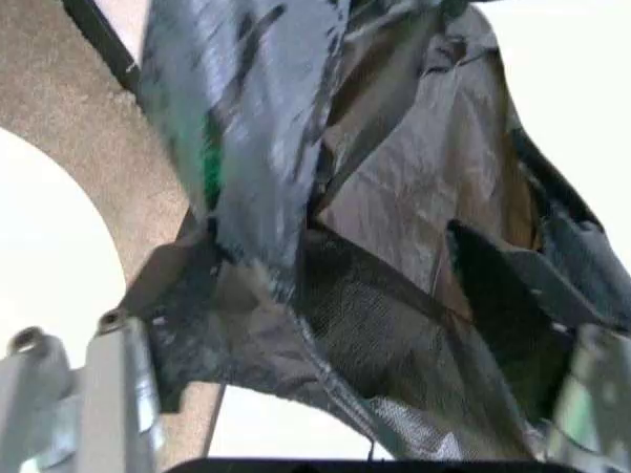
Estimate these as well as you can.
Seen from the camera, the surface at (120, 67) lies at a depth of 50.1 centimetres.
Measured in 3D, the distance from the surface at (120, 67) to the surface at (83, 246) is 34.4 centimetres.
The surface at (83, 246) lies at roughly 24.7 centimetres from the camera.
The surface at (42, 13) sits 42.0 centimetres from the camera.
The 3D distance between the surface at (42, 13) and the surface at (80, 144) comes to 13.0 centimetres.
The camera's distance to the surface at (70, 296) comes out to 27.2 centimetres.
